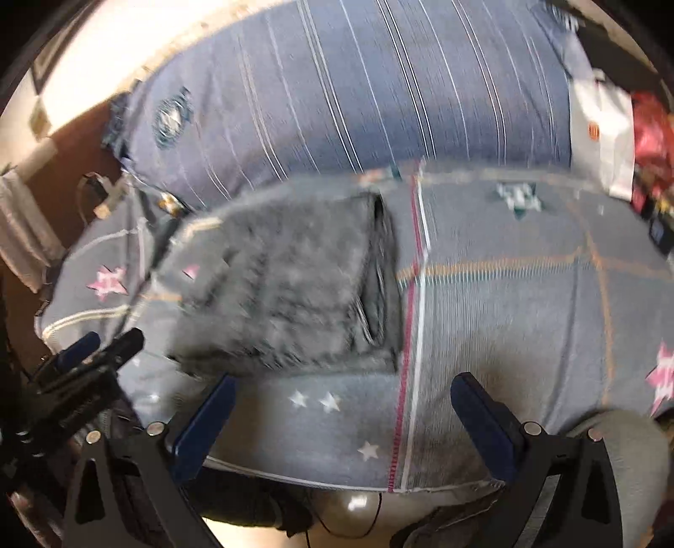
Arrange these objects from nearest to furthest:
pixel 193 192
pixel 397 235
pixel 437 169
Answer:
pixel 397 235
pixel 437 169
pixel 193 192

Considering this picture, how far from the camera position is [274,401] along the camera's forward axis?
223 mm

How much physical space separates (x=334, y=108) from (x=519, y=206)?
386 millimetres

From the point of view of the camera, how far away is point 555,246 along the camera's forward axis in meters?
0.23

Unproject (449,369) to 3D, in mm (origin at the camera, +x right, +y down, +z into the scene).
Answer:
(91, 61, 199)

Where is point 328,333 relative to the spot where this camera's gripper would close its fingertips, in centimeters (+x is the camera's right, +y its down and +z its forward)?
(-1.0, -0.7, 7.5)

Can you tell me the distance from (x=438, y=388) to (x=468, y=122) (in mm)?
487

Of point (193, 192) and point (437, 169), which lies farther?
point (193, 192)

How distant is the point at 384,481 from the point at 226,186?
2.126 ft

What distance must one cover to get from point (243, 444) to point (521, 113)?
27.68 inches

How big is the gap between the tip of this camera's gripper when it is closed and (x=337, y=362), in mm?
99

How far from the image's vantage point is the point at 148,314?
35.8cm

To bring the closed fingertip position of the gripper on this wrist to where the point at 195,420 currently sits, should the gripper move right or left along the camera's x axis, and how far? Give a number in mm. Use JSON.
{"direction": "left", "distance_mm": 50}

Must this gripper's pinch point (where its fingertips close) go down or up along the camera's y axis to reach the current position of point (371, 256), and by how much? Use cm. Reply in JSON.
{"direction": "up", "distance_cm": 7.5}

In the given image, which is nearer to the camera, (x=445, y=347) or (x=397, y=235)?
(x=445, y=347)

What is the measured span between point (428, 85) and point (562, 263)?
0.41m

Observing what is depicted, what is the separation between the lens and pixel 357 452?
7.19 inches

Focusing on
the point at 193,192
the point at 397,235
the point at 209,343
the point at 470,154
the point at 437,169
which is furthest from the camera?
the point at 193,192

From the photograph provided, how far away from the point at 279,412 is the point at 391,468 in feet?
0.36

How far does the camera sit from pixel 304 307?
218mm

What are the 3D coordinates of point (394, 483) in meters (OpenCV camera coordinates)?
(0.042, 0.147, 0.161)

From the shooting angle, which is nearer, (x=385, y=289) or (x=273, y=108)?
(x=385, y=289)

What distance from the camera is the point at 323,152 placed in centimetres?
48.1

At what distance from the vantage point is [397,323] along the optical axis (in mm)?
232

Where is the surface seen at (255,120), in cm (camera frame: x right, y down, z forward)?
(-18.6, -38.1, 44.9)

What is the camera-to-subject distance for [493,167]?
343 millimetres

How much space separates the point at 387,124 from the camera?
1.391 ft
